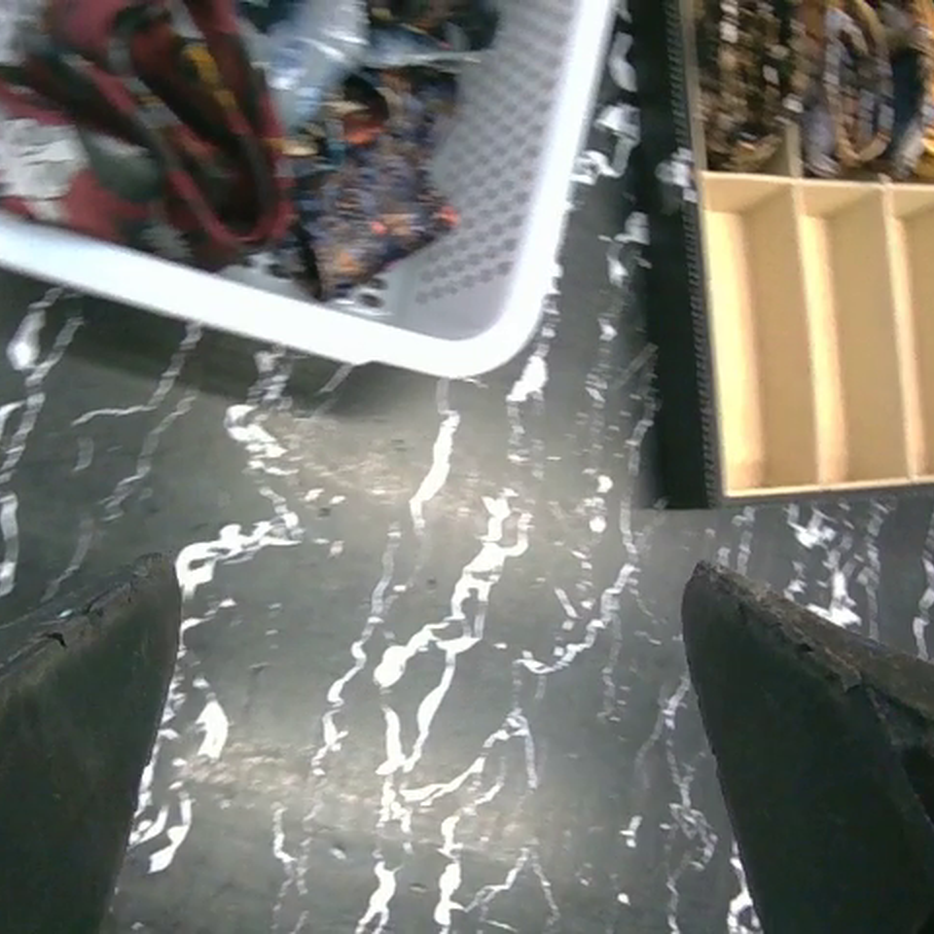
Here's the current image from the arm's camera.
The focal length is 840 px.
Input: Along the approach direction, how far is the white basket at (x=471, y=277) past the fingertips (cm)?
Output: 21.9
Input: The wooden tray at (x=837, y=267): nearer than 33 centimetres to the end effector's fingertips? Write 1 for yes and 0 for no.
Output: 0
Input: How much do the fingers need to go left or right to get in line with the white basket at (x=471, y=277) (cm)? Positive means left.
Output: -1.5
